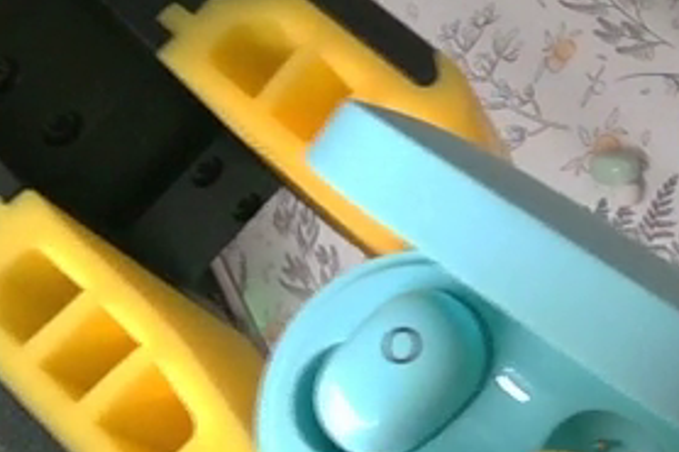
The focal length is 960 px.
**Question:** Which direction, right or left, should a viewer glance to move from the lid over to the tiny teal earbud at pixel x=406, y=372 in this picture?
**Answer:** left

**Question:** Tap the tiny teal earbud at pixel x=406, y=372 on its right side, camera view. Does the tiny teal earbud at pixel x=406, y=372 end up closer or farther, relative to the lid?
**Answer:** farther

